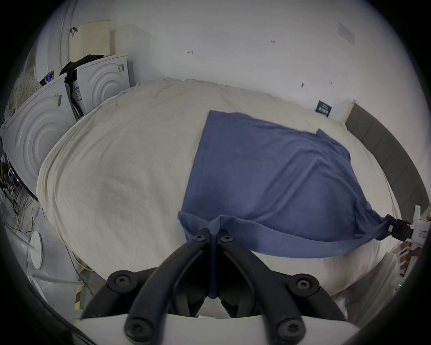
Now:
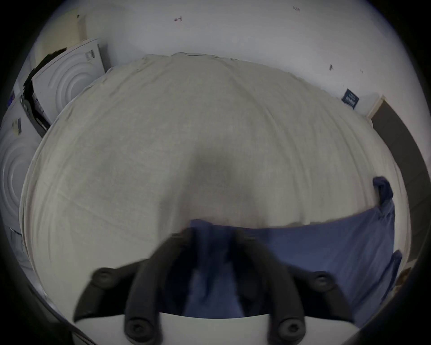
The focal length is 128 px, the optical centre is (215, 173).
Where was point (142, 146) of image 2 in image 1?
[181, 115]
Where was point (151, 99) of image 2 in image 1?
[181, 102]
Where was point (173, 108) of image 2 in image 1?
[193, 106]
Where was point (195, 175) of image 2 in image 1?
[203, 122]
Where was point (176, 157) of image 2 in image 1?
[196, 118]
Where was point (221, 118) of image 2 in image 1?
[214, 110]
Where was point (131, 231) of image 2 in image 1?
[177, 133]
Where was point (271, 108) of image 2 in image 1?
[239, 108]
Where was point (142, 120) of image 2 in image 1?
[179, 108]
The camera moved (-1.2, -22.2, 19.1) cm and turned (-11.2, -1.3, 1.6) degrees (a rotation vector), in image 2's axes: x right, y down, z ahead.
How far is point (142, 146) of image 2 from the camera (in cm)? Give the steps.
Match in image 1: (181, 115)
Lens distortion: too large to triangulate
Depth by eye ≈ 15.3 cm
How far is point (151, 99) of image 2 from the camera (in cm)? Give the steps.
Match in image 1: (181, 102)
Lens distortion: too large to triangulate
Depth by eye ≈ 21.2 cm
